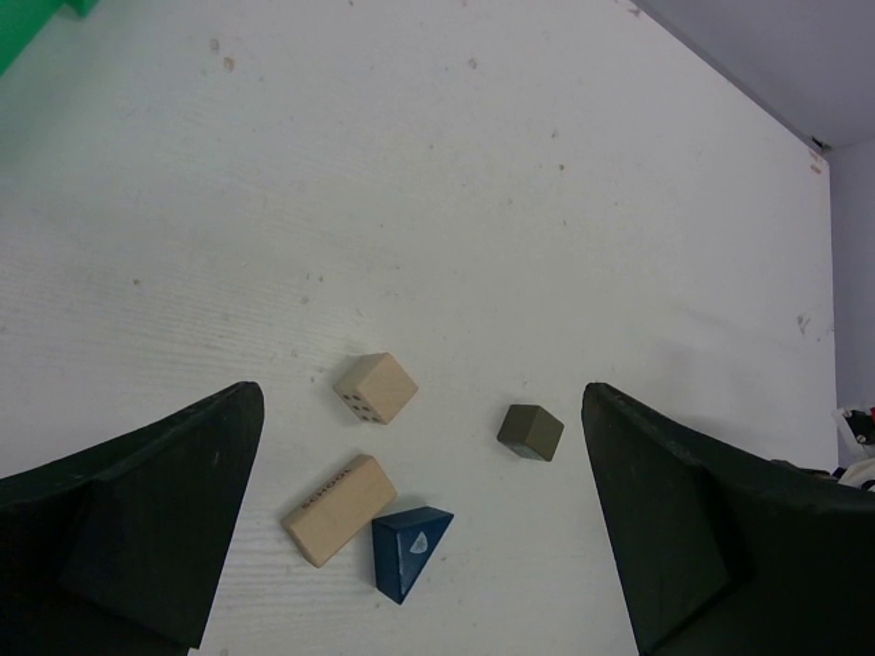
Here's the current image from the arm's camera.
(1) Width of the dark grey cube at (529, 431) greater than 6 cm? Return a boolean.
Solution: False
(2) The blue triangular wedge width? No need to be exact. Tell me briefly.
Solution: Around 4 cm across.
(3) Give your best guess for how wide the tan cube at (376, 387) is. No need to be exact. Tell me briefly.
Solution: Looks like 4 cm.
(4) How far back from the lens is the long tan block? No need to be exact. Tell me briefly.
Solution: It's roughly 29 cm from the lens.
